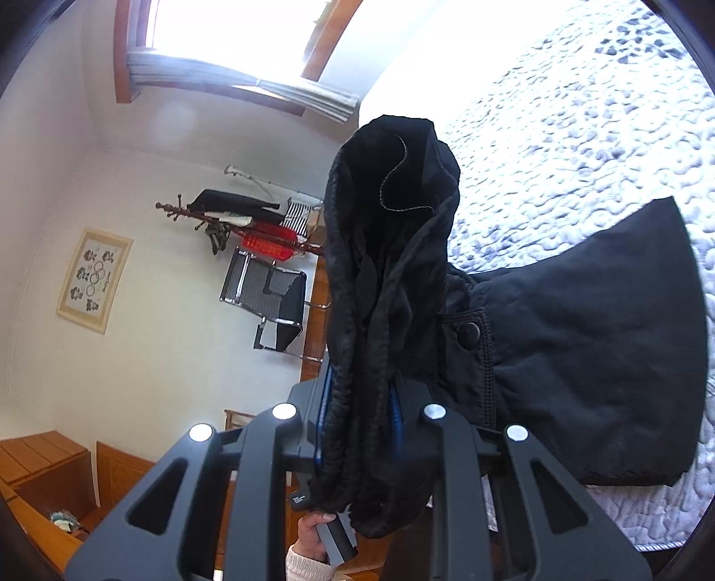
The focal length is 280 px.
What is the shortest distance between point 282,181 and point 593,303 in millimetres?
3018

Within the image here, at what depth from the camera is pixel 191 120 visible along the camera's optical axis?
6.258ft

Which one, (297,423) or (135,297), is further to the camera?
(135,297)

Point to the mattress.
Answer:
(581, 133)

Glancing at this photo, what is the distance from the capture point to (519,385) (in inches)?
8.30

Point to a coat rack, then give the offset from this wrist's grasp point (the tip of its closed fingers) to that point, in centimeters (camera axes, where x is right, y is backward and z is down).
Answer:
[212, 219], offset (-123.6, -189.4, -66.4)

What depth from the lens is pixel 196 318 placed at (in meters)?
2.08

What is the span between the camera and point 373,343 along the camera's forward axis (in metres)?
0.09

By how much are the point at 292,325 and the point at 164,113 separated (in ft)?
8.19

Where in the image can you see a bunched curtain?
[197, 71]

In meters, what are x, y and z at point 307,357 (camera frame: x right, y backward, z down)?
(-0.465, -2.414, 0.579)

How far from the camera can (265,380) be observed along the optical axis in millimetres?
2231

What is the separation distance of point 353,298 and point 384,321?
0.041ft

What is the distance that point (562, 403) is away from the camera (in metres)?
0.17

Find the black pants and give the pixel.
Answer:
(384, 291)

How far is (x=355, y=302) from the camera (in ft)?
0.29

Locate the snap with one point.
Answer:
(469, 333)

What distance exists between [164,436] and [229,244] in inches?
72.60

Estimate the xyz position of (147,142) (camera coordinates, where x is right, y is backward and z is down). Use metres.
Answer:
(-2.322, -1.992, -1.660)

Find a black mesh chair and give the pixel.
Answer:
(267, 294)

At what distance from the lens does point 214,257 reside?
7.386 ft

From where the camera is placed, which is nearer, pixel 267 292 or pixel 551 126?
pixel 551 126

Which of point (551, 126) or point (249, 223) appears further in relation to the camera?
point (249, 223)
